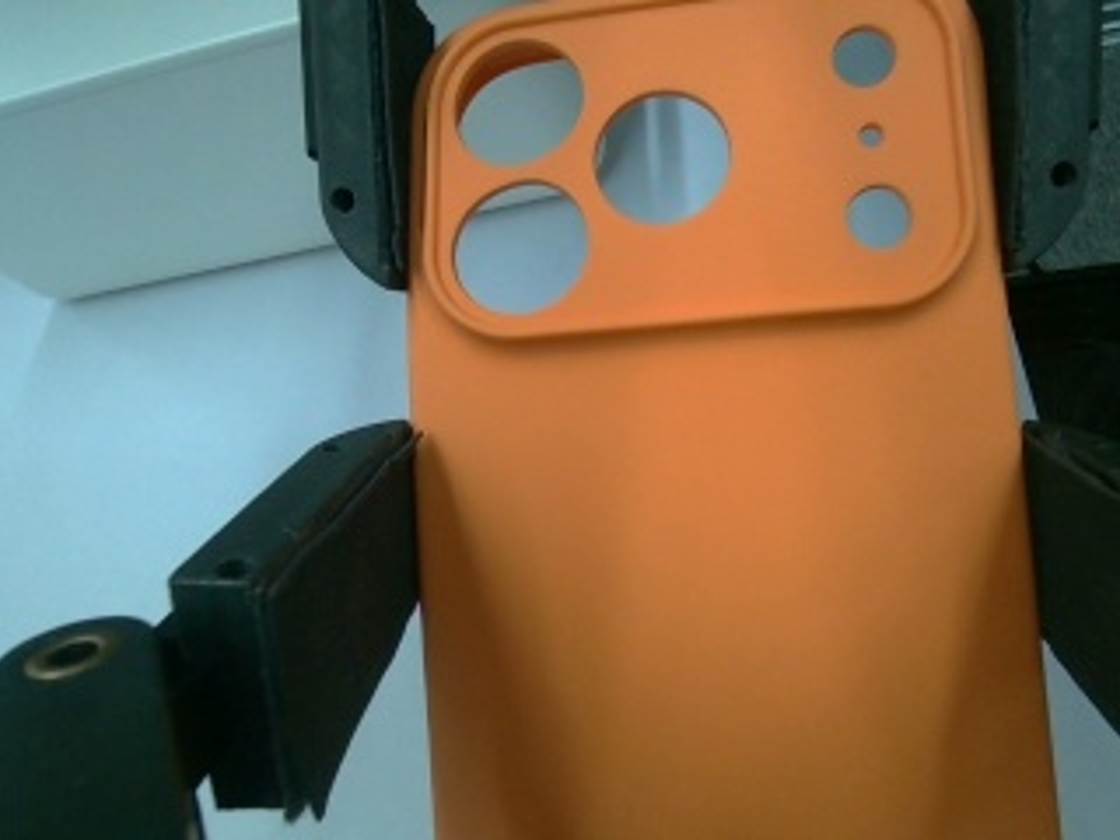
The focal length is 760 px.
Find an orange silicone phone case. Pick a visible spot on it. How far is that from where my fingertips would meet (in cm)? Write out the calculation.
Where the fingertips would meet: pixel (695, 470), depth ≈ 11.4 cm
Orange silicone phone case: pixel (736, 656), depth ≈ 9.7 cm
Forward = object depth - fingertip depth = 9.7 - 11.4 = -1.7 cm
Right of the fingertips ≈ 0.4 cm
Down from the fingertips ≈ 2.3 cm
Distance = sqrt(forward^2 + right^2 + down^2) = sqrt((-1.7)^2 + 0.4^2 + 2.3^2) = 2.9 cm
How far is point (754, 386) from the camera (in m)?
0.10
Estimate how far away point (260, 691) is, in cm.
6.2
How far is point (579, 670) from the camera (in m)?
0.10
